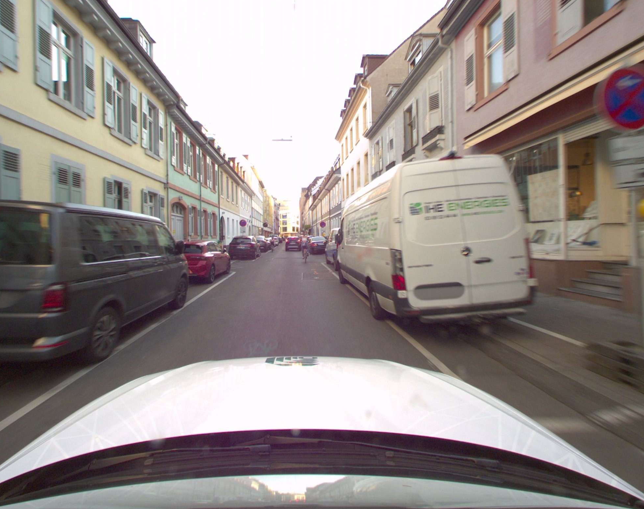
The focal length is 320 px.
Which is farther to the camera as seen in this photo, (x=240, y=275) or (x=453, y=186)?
(x=240, y=275)

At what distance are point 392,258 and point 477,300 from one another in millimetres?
1247

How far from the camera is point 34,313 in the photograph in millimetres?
3021

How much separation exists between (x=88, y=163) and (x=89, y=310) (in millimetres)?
7565

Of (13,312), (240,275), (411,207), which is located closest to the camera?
(13,312)

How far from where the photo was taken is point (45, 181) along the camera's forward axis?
7054mm

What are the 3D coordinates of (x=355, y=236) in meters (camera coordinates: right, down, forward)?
(0.74, -0.41, 7.31)

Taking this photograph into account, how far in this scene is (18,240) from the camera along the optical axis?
9.94 ft

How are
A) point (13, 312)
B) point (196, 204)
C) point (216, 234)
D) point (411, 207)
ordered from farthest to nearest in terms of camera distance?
point (216, 234) > point (196, 204) > point (411, 207) > point (13, 312)

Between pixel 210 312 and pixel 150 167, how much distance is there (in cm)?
955

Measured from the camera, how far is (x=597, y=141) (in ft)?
23.2

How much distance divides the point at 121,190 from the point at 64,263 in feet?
30.7

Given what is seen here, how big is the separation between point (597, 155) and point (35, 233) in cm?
980

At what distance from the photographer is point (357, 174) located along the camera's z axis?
2616cm

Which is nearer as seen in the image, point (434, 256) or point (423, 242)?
point (423, 242)

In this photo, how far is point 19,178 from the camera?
6265 mm

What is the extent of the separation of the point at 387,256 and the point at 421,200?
100cm

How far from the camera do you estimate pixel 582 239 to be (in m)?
7.60

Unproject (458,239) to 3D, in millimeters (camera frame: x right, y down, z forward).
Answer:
(1868, -218, 4624)

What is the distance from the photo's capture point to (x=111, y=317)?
4061 millimetres

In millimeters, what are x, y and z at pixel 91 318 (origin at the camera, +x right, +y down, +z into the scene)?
(-2746, 756, 3572)

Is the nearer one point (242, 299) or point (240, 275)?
point (242, 299)

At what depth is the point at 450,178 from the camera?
15.3ft
